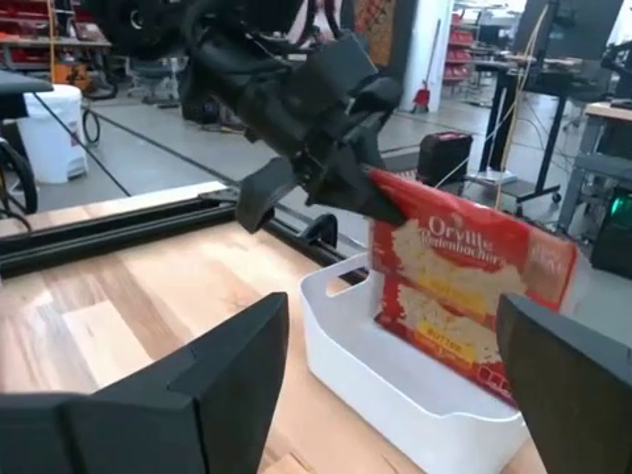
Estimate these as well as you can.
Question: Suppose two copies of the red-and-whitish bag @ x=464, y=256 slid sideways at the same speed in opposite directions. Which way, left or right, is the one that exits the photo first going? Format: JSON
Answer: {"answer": "right"}

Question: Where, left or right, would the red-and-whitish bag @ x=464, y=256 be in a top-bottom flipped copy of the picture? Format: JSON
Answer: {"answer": "right"}

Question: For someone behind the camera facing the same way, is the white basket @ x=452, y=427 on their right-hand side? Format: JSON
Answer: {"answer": "yes"}

